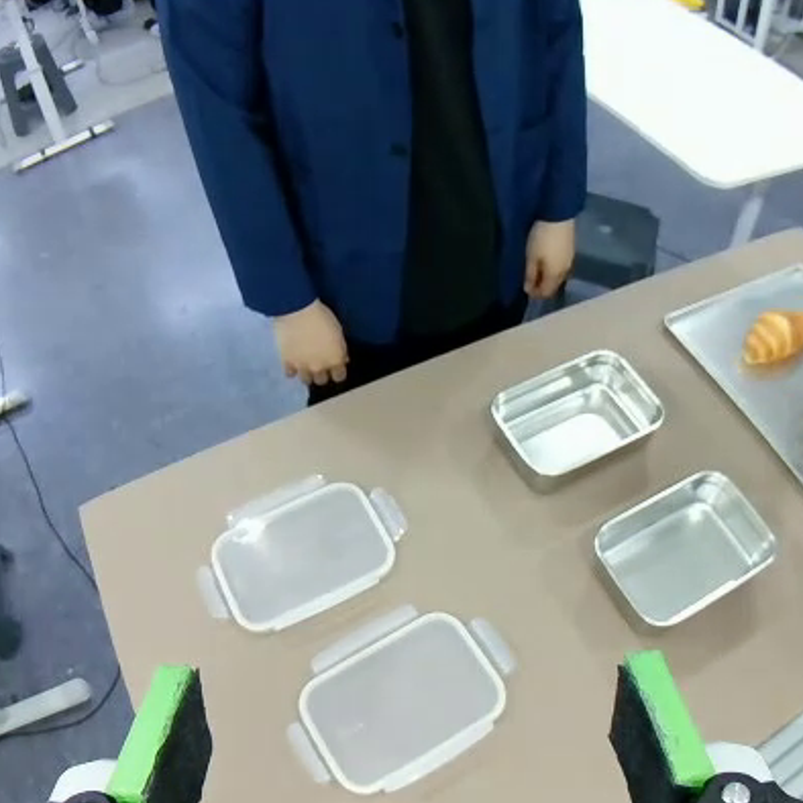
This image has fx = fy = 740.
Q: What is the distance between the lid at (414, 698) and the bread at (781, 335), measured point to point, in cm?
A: 66.8
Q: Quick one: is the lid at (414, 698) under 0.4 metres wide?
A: Yes
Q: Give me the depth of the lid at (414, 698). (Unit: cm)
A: 71.2
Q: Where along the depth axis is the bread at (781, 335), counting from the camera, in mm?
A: 899
